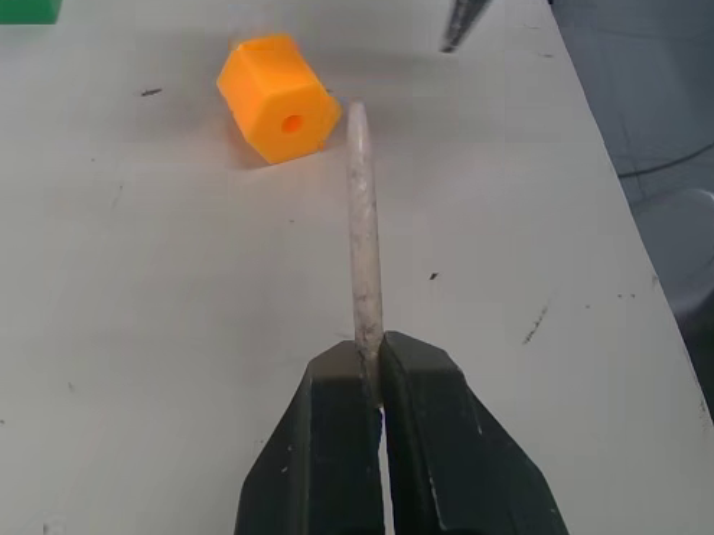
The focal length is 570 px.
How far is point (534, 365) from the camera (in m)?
0.156
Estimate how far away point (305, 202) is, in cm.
18.0
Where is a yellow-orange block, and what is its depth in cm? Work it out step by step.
Location: (283, 110)
Edges: (238, 46), (312, 151)
Apparent size = √((312 - 238)² + (151 - 46)²) = 128 px
Physical size ≈ 3.8 cm
Depth = focal length × physical size / apparent size = 570 × 3.8 / 128 = 16.9 cm
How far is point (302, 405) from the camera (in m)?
0.074
